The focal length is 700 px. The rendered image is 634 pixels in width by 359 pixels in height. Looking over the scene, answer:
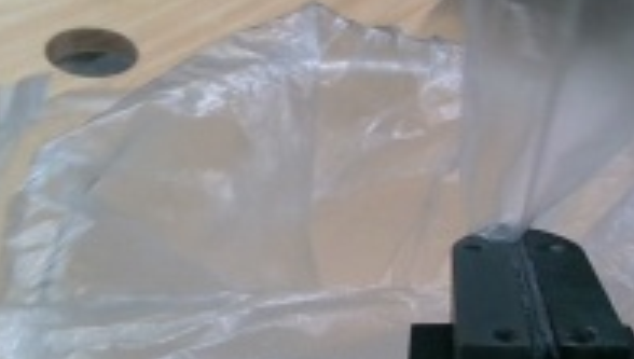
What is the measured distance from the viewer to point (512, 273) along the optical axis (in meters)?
0.096

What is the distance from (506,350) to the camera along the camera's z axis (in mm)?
76

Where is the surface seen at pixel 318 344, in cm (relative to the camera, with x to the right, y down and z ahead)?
(0.1, 6.1, 26.1)

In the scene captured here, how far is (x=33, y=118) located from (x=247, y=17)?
0.166 meters

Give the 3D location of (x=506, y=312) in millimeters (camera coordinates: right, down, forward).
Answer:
(23, 16, 84)

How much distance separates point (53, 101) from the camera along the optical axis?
0.410m

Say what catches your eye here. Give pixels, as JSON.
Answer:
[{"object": "plastic bag", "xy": [299, 182]}]

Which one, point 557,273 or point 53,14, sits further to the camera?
point 53,14

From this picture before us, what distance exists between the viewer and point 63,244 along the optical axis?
30.0cm

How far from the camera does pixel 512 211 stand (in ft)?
0.427

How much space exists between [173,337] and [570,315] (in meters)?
0.205

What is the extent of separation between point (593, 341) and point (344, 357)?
0.190 meters

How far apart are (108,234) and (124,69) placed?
167 millimetres

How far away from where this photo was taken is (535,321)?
0.275 ft

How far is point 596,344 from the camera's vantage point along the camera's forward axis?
0.074 meters

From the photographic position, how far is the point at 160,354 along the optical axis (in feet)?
0.857
